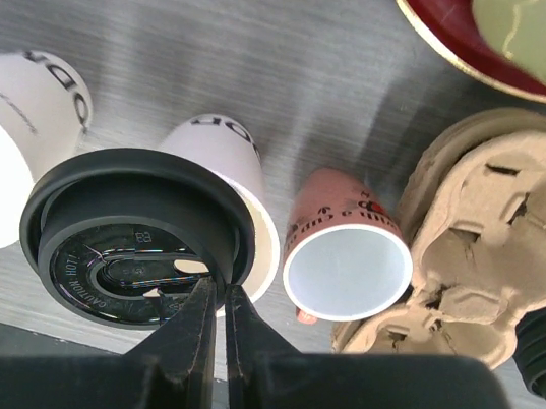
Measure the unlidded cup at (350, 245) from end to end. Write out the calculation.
True size ≈ 8.3 cm
Edges: (336, 321), (362, 184)
Apparent size = sqrt((362 - 336)^2 + (321 - 184)^2) = 139 px
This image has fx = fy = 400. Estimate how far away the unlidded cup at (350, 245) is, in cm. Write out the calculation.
Distance from the camera = focal length * true size / apparent size = 400 * 8.3 / 139 = 23.9 cm
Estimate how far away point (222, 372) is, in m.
0.41
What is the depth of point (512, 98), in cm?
23.6
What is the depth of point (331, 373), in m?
0.03
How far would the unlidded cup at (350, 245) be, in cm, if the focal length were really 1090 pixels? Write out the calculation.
Distance from the camera = focal length * true size / apparent size = 1090 * 8.3 / 139 = 65.1 cm
